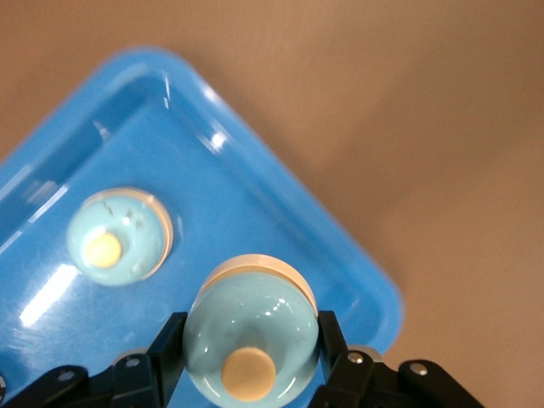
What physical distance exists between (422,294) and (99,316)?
249mm

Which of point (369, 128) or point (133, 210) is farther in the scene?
point (369, 128)

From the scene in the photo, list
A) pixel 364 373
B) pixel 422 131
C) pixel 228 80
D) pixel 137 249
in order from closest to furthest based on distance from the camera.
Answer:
pixel 364 373
pixel 137 249
pixel 228 80
pixel 422 131

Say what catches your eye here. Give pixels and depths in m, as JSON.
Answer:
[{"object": "bell", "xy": [251, 340], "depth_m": 0.118}]

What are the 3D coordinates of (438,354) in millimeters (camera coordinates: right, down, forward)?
(140, 127, 278)

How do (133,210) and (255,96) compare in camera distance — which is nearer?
(133,210)

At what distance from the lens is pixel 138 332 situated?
0.792 ft

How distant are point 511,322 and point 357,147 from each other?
20.6 cm

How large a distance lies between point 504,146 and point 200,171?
237 millimetres

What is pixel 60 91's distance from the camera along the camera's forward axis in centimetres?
21.6

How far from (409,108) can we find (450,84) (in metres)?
0.036

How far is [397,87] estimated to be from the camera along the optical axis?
0.241 m

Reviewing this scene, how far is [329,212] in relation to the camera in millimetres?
249

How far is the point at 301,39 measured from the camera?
0.752ft

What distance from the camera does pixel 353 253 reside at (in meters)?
0.218

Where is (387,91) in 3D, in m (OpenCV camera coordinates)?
(0.083, -0.084, 0.241)

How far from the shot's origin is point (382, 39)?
235mm

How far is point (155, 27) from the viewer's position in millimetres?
218
